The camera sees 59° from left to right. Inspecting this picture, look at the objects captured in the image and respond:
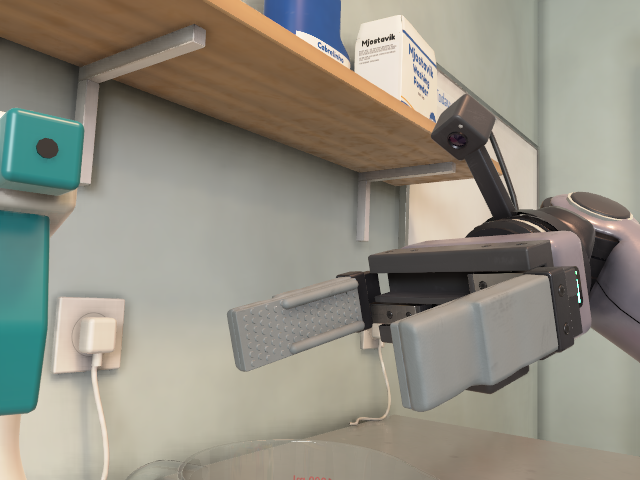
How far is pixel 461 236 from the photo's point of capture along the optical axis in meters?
1.519

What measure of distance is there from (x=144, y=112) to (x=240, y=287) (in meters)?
0.290

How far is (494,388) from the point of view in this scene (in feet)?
0.879

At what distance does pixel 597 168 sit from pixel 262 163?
1551 millimetres

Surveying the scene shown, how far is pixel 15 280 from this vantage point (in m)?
0.130

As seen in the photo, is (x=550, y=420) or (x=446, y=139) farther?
(x=550, y=420)

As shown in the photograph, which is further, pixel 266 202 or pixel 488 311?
pixel 266 202

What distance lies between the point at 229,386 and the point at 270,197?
30.3cm

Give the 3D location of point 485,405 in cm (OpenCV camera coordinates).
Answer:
(48.0, 48.0, 165.5)

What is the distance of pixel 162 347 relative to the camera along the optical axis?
749 mm

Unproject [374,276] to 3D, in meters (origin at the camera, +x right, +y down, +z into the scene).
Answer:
(0.030, 0.020, 0.317)

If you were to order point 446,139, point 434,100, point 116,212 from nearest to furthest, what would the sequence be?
1. point 446,139
2. point 116,212
3. point 434,100

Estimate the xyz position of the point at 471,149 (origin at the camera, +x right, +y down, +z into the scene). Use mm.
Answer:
(83, -49, 312)

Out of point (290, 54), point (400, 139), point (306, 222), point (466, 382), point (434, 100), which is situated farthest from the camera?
point (434, 100)

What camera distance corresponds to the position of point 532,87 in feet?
6.992

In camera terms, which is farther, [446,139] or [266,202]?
[266,202]

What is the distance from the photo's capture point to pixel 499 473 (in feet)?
2.619

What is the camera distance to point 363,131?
34.17 inches

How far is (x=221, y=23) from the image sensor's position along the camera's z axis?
1.785 feet

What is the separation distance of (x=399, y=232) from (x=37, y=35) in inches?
33.30

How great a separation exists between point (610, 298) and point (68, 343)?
55.2cm

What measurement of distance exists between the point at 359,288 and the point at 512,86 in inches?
72.36

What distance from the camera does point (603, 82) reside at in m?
2.045
